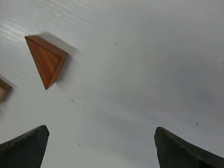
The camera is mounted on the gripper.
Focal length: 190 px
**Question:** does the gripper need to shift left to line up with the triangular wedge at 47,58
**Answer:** Yes.

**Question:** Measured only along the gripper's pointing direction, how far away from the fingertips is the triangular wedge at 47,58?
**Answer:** 3.3 inches.

